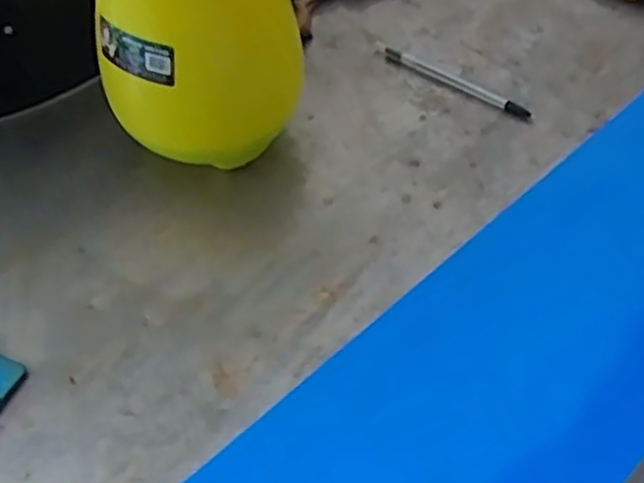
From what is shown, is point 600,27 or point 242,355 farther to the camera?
point 600,27

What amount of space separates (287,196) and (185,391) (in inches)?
6.58

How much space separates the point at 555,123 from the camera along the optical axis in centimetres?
61.5

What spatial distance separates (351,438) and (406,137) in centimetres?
23.9

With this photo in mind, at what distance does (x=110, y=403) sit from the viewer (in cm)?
46.3

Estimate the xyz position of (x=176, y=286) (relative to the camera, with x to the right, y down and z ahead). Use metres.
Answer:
(-0.097, 0.031, 0.519)

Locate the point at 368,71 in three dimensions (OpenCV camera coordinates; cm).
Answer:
(4.0, -14.3, 65.9)

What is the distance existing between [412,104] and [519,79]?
10.0cm

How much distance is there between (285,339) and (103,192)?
186mm

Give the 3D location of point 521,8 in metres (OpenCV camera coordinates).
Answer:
(0.183, -0.212, 0.712)

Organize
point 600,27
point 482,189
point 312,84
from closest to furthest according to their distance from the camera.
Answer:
point 482,189 < point 312,84 < point 600,27

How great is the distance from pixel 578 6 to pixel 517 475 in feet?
1.416

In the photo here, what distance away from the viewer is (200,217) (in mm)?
547

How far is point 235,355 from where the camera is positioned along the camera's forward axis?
19.05 inches

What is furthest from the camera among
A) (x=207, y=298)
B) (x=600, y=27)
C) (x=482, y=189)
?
(x=600, y=27)

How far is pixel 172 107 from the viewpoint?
67.1 centimetres

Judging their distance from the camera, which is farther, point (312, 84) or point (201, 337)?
point (312, 84)

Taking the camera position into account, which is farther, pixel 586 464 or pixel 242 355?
pixel 586 464

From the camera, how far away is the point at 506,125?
61.3 centimetres

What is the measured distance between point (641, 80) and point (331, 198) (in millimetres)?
290

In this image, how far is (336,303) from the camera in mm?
507

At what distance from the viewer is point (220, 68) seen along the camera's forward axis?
0.655 m

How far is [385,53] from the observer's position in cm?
67.3
